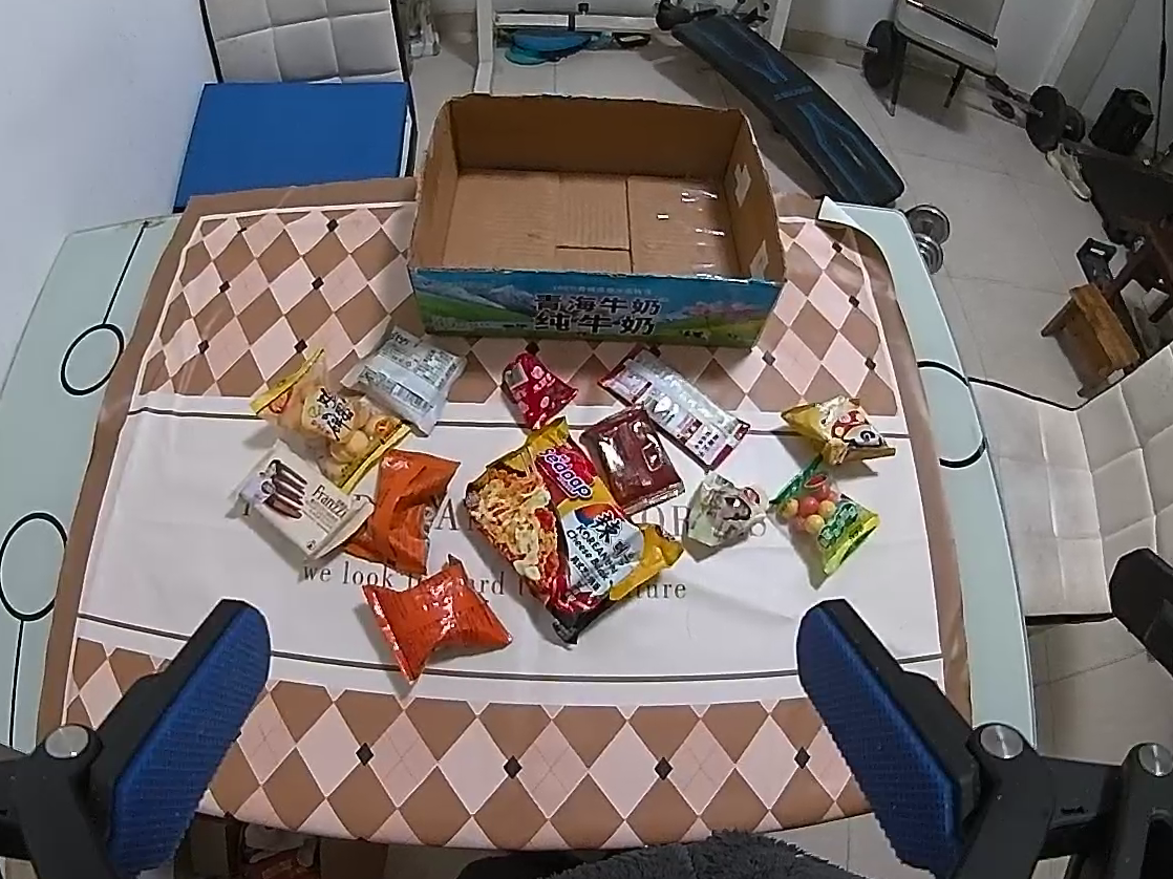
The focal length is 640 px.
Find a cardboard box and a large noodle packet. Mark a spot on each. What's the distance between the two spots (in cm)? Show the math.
Cardboard box: at (627, 220), depth ≈ 67.9 cm
Large noodle packet: at (539, 505), depth ≈ 50.5 cm
Difference in the image plane ≈ 30.1 cm
Depth difference = 67.9 − 50.5 = 17.4 cm
Total distance = √(difference in the image plane² + depth difference²) = √(30.1² + 17.4²) = 34.8 cm
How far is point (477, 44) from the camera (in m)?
1.93
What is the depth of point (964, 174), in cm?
180.0
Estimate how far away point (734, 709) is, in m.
0.45
